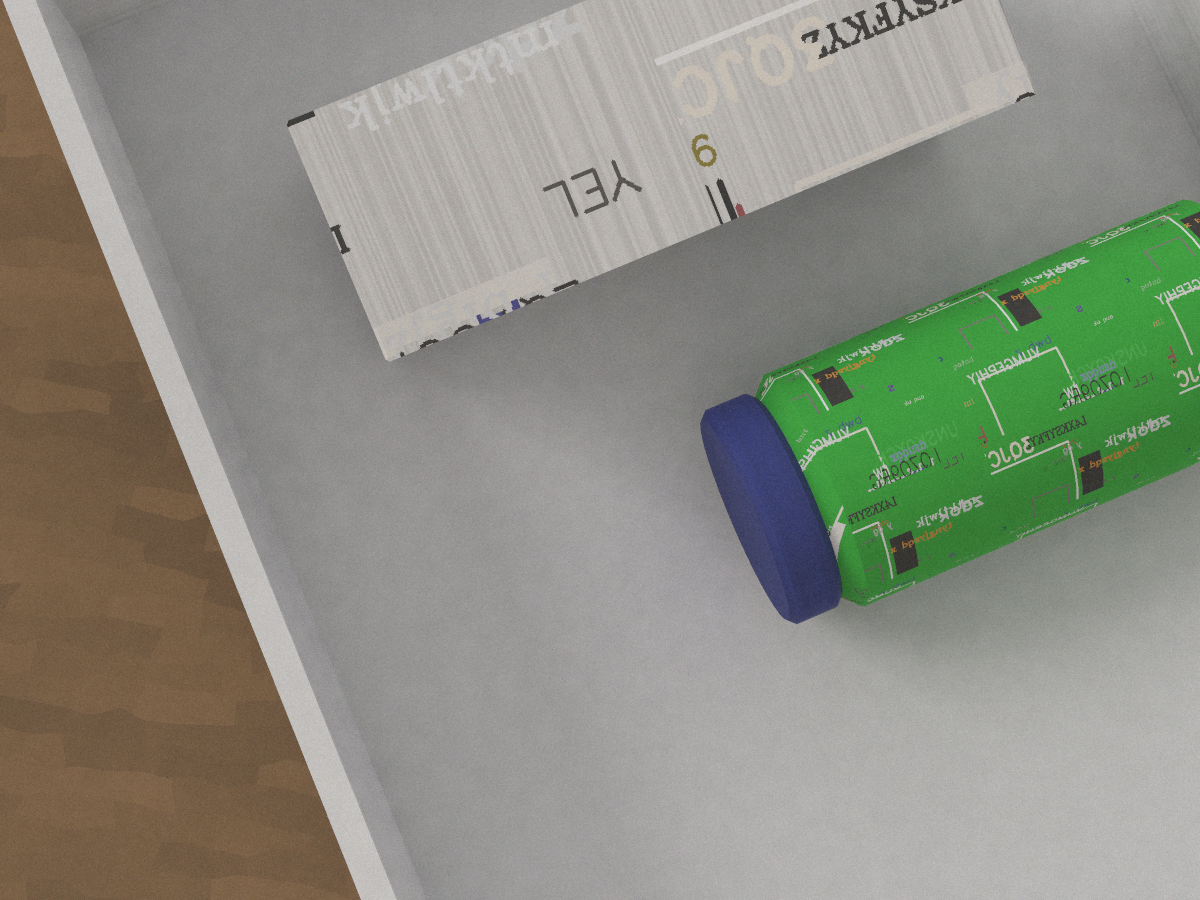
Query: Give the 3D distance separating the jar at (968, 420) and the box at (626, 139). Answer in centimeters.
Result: Best guess: 11.0cm.
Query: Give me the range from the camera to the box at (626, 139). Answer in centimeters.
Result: 49.1cm, roughly.
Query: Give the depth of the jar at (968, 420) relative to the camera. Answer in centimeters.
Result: Close to 50.7cm.
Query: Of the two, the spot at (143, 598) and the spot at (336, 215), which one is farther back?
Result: The spot at (143, 598) lies farther out.
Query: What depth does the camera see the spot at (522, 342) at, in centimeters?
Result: About 57.8cm.
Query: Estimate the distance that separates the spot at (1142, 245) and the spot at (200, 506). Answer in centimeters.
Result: Close to 26.5cm.
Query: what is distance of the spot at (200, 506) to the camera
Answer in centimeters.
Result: The spot at (200, 506) sits about 57.3cm away.
